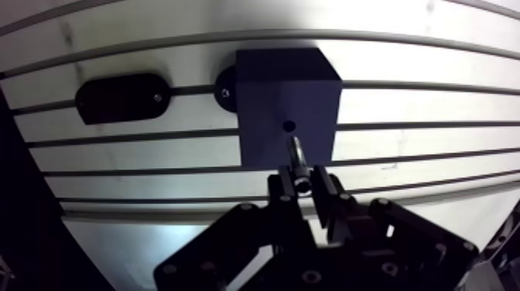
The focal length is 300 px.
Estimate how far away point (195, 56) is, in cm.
25.5
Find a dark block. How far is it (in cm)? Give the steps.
Position in the image: (288, 78)
Endpoints: (237, 108), (337, 108)
Apparent size = 337 - 237 = 100 px
Real size ~ 7.2 cm
Distance = focal length * real size / apparent size = 300 * 7.2 / 100 = 21.6 cm
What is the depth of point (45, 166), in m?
0.330
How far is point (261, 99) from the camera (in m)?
0.204
